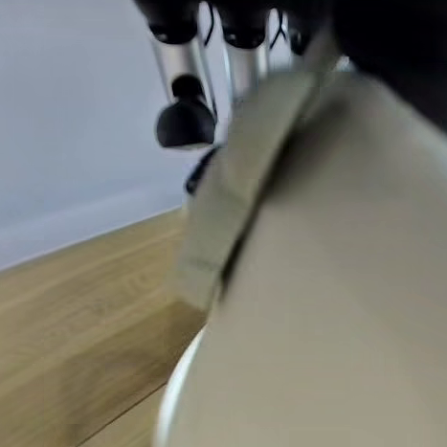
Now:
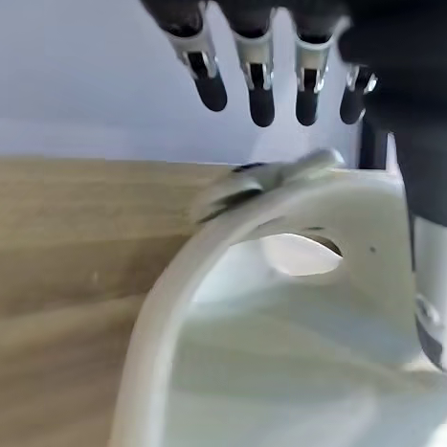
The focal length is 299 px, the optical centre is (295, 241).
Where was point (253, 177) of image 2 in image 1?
moved
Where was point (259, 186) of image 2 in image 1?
moved
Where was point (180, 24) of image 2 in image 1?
on the gripper
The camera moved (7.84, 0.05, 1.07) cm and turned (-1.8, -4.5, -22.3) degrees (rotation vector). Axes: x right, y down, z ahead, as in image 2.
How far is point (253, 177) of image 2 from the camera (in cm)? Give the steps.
In image 1: it moved, so can't triangulate
Estimated depth ≈ 12.4 cm
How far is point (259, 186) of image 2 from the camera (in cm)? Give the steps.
In image 1: it moved, so can't triangulate
Estimated depth ≈ 12.3 cm
